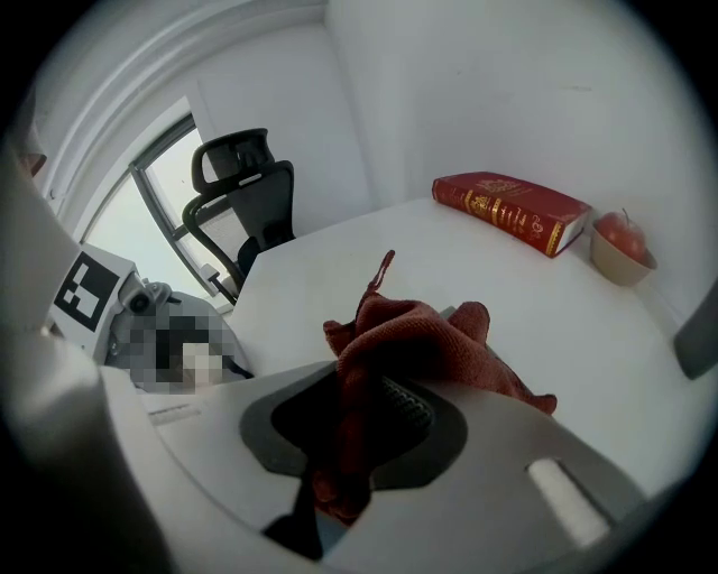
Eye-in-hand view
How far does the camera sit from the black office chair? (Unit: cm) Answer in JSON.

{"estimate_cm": 48.5}

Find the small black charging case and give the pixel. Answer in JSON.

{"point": null}

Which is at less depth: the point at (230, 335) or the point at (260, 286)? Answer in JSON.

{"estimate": "point at (230, 335)"}

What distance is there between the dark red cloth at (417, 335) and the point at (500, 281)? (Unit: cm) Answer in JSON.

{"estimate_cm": 14.7}

